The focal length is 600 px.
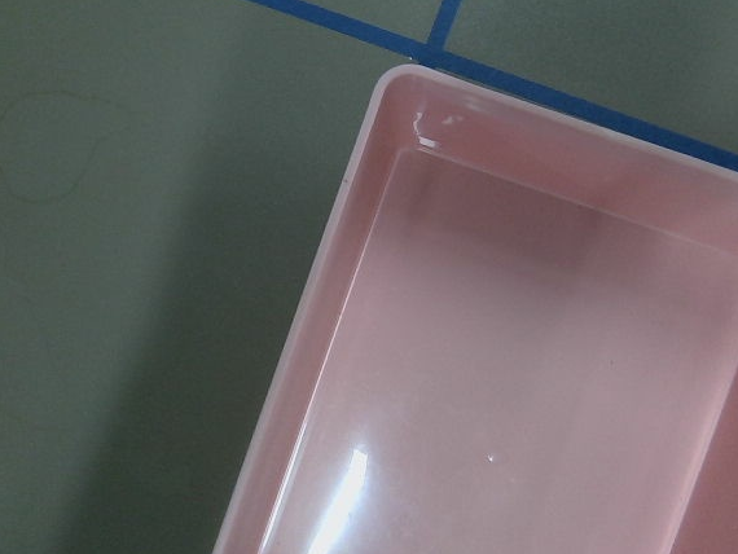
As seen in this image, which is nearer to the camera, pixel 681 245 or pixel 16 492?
pixel 681 245

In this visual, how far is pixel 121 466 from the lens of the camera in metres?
0.353

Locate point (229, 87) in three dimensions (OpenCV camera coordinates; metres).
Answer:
(-0.081, -0.110, 0.348)

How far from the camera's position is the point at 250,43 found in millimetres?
348

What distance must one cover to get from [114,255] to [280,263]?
99 millimetres

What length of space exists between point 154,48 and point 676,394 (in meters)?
0.359

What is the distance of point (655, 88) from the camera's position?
0.336m

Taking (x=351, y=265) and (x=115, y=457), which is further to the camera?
(x=115, y=457)

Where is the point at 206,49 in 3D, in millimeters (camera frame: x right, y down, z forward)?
(-95, -133, 349)

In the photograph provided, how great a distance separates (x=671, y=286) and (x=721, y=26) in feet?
0.488

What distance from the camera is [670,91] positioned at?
335 millimetres

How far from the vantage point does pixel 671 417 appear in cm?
33.4

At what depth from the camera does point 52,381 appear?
356mm

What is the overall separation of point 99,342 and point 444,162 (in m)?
0.228

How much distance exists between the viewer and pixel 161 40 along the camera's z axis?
0.351 m

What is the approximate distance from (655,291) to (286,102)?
0.772ft

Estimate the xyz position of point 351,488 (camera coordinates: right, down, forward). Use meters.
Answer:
(-0.010, 0.121, 0.344)

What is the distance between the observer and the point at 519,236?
13.31 inches

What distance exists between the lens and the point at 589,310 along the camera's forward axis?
336mm

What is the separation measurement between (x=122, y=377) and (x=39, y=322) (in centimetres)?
6.0
